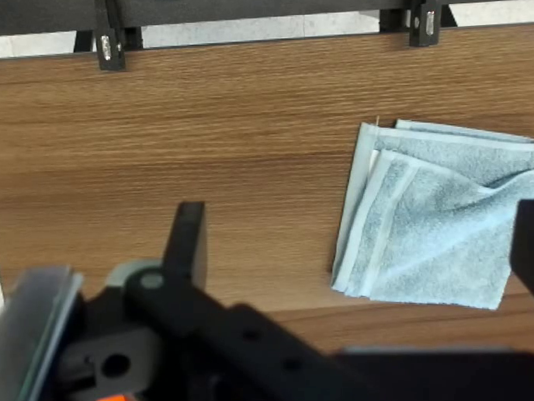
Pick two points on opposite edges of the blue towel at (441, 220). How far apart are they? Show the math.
Physical size ~ 18.2 cm
Opposite edges: (428, 304), (456, 127)
Apparent size = sqrt((456 - 428)**2 + (304 - 127)**2) = 179 px
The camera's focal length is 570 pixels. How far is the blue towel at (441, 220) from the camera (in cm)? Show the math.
Distance from the camera = focal length * physical size / apparent size = 570 * 18.2 / 179 = 58.0 cm
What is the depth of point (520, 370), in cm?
9.1
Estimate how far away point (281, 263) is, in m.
0.574
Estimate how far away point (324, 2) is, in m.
0.492
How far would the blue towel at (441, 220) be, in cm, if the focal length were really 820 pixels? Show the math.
Distance from the camera = focal length * physical size / apparent size = 820 * 18.2 / 179 = 83.4 cm
